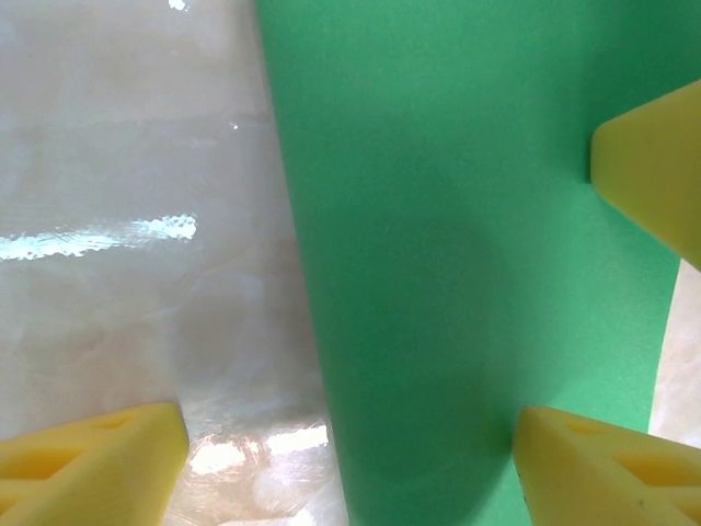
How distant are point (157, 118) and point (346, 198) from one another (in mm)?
38

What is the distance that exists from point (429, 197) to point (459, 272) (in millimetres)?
18

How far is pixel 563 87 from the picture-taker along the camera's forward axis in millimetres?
90

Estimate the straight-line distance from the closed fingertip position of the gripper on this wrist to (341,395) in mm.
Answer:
6

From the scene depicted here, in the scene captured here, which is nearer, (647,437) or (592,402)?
(647,437)

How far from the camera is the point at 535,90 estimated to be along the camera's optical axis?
0.089m

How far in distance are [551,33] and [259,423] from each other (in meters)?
0.102

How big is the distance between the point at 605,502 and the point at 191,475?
0.080 meters

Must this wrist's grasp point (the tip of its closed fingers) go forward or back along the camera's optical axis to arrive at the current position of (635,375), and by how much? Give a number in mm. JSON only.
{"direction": "forward", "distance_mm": 17}

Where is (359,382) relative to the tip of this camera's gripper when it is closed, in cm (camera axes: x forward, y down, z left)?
(0.1, -0.9, -0.3)

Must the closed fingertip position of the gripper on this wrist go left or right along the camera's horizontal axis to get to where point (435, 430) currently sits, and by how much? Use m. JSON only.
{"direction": "right", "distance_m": 0.021}

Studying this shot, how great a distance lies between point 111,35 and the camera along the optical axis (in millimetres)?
74

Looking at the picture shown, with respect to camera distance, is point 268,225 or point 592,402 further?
point 592,402

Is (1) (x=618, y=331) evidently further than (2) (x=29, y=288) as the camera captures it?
Yes

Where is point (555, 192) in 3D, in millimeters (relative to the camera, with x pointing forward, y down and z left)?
(95, -16, -47)

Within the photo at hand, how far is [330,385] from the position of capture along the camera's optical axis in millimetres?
96

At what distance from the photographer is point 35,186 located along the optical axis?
0.077 m

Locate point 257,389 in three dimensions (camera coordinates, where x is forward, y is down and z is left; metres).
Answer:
(0.094, 0.027, 0.019)

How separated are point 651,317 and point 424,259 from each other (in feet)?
0.213

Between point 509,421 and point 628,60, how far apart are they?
0.281ft

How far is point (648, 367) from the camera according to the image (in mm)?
112

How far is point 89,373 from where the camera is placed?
0.281 feet

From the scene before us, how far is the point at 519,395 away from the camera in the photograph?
0.104m

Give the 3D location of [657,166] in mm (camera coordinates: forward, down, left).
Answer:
(63, -15, -46)

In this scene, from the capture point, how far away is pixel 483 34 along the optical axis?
0.083 m
